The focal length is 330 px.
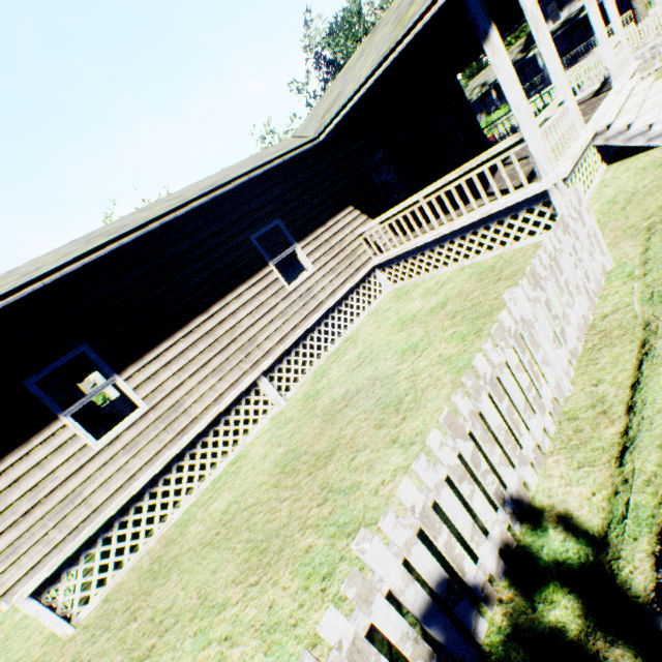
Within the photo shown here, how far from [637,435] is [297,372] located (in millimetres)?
7392

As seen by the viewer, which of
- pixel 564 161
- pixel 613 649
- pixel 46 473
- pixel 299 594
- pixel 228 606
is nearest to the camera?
pixel 613 649

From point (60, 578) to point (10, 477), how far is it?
6.07 ft

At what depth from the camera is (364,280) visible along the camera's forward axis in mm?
9891

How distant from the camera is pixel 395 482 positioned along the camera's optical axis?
3.81 meters

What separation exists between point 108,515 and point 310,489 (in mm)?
3764

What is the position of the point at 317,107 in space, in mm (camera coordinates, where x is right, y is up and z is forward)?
(-545, 8748, 12930)

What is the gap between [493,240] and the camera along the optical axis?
332 inches

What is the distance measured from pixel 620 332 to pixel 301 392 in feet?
19.2

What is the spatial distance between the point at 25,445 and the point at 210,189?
17.1 ft

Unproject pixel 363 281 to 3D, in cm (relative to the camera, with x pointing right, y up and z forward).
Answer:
(97, 146, 987)

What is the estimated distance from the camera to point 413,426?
4.42 meters

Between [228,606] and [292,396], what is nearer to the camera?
[228,606]

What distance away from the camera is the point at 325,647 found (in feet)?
9.16

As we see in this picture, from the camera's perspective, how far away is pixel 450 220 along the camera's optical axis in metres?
8.53

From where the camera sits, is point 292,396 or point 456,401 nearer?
point 456,401

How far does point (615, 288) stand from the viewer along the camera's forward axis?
427 centimetres

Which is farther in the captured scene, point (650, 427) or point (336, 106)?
point (336, 106)

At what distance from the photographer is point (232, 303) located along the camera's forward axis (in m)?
7.44

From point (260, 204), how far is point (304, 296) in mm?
2502

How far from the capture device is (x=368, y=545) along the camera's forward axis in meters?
1.78

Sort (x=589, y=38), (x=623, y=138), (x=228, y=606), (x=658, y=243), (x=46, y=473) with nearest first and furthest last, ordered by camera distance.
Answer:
(x=228, y=606) → (x=658, y=243) → (x=46, y=473) → (x=623, y=138) → (x=589, y=38)

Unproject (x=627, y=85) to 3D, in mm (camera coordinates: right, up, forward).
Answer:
(8254, 6842, 9219)
